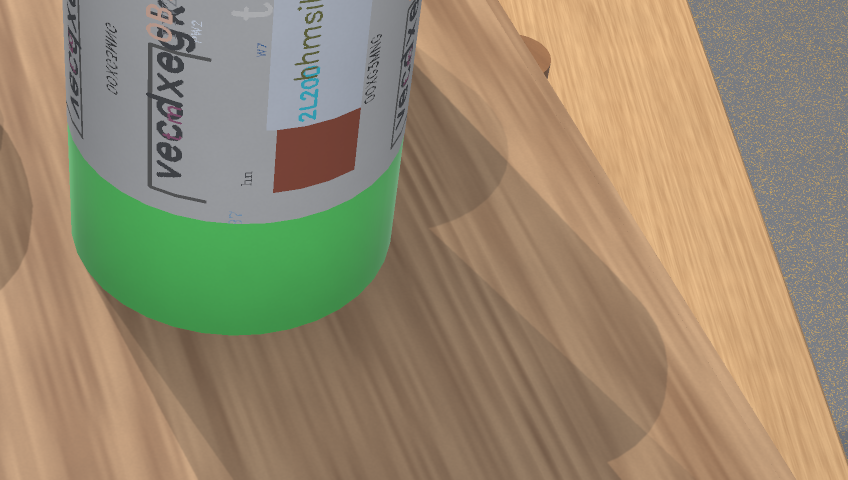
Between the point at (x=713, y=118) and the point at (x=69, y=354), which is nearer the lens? The point at (x=69, y=354) is nearer.
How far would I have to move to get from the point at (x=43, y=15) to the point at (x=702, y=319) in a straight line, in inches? Just about 20.8 inches.
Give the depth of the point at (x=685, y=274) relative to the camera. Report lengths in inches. Around 40.4 inches.
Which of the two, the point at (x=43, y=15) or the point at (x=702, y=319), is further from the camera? The farther one is the point at (x=702, y=319).
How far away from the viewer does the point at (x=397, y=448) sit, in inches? Roughly 17.8 inches from the viewpoint.
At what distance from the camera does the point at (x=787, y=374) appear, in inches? Approximately 38.5 inches.
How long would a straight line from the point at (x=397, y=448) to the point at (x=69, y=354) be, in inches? My estimate is 3.4 inches.
